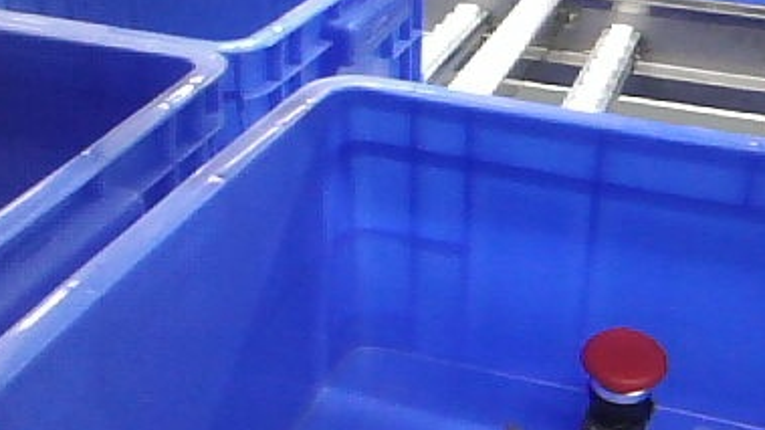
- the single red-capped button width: 1.5 inches
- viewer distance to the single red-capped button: 16.5 inches
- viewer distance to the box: 13.5 inches
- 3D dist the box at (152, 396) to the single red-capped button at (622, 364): 7.4 inches
